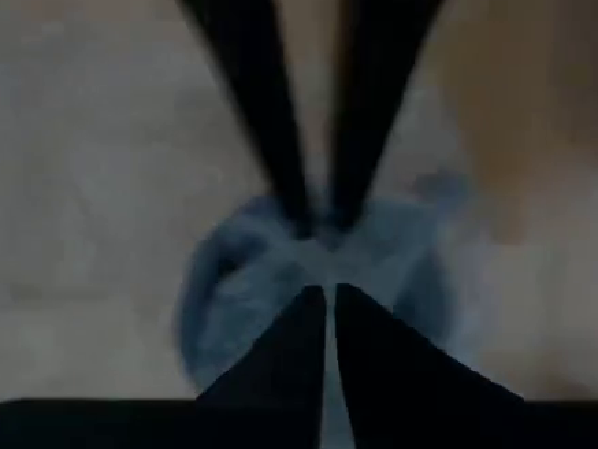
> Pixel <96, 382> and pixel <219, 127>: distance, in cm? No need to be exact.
14
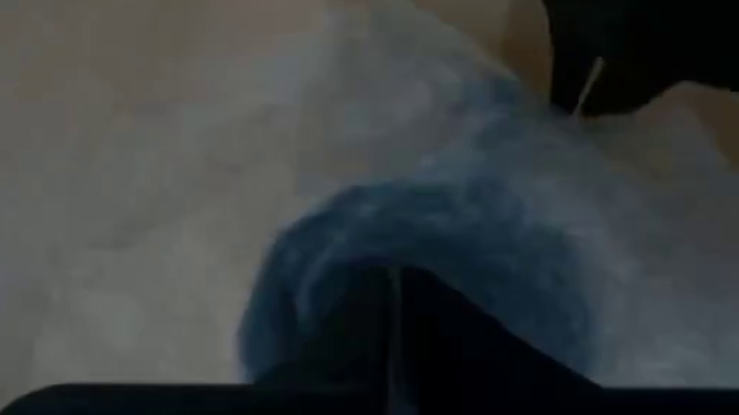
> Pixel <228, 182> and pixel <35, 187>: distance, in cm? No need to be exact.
8
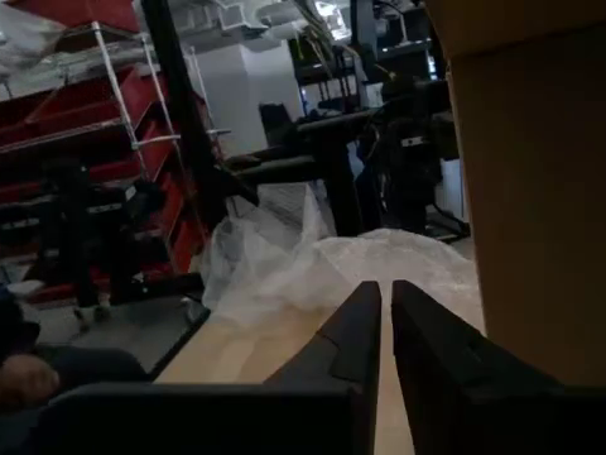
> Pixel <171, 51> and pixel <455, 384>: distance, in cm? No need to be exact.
90
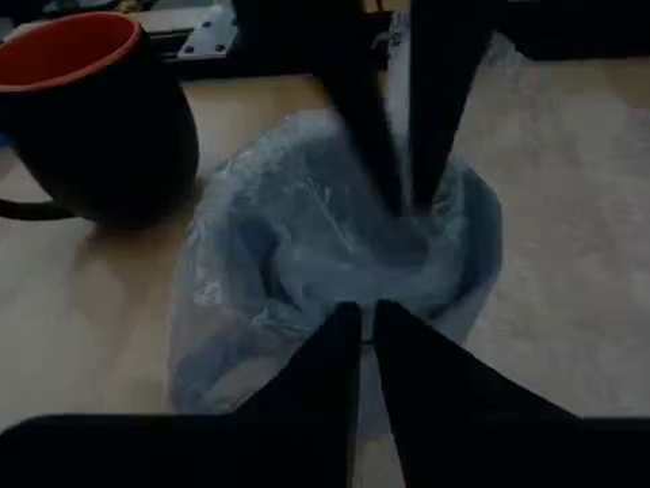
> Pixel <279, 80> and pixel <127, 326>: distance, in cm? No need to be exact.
25
